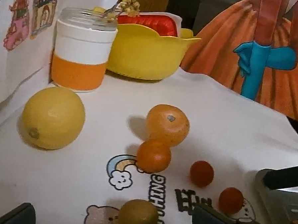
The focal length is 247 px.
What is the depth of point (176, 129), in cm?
25.0
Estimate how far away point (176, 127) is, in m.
0.25
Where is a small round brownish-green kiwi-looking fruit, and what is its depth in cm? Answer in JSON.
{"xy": [138, 223], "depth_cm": 15.6}
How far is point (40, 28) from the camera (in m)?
0.25
